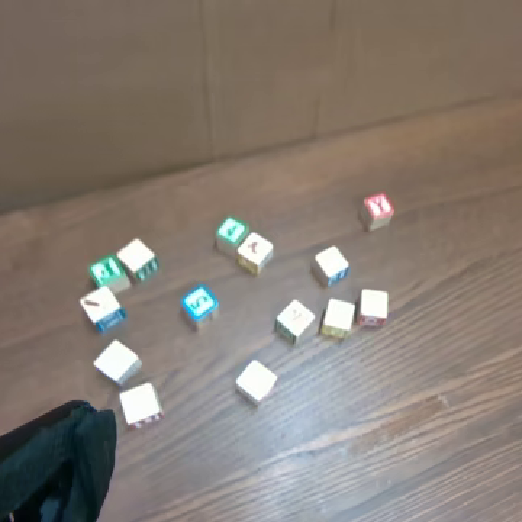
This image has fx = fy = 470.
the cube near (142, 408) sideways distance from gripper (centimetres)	17.7 to the left
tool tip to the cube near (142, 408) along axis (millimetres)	267
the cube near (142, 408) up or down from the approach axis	down
